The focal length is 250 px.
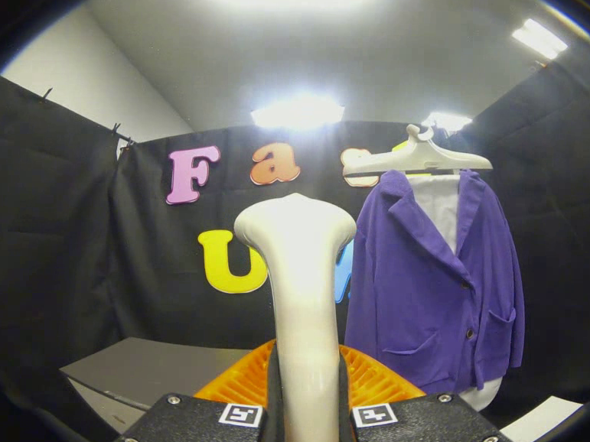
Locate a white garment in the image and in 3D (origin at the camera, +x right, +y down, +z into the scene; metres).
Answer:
[440,202], at (0.311, -0.051, 0.476)

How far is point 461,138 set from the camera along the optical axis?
3.702ft

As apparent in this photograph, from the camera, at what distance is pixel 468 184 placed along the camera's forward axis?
451mm

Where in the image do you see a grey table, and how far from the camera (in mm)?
(148, 367), 371 mm

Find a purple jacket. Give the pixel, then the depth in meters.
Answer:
[435, 287], 0.415 meters

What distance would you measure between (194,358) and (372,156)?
66.7 centimetres

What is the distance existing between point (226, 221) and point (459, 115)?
3.62 meters

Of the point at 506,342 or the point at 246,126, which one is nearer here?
the point at 506,342

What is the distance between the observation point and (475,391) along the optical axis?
0.32 m

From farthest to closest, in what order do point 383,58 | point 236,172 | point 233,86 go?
point 233,86 → point 383,58 → point 236,172

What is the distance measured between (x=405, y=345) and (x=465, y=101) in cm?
349.1

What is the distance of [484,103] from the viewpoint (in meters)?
2.29

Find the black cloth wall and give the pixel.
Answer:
(41, 255)

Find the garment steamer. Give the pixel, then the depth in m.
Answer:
[299,309], 0.124 m

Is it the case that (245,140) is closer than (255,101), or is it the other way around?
(245,140)

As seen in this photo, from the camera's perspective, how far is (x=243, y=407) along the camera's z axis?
6.1cm

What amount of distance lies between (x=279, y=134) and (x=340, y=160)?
1.125ft

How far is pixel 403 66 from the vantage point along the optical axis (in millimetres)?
1862

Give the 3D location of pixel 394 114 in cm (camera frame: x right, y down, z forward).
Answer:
(132.2, -169.3, 294.4)

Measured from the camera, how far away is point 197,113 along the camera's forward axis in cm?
247.9

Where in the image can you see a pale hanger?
(415, 159)

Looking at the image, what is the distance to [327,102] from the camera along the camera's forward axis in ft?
8.76

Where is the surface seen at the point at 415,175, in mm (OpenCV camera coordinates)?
(273, -123, 517)
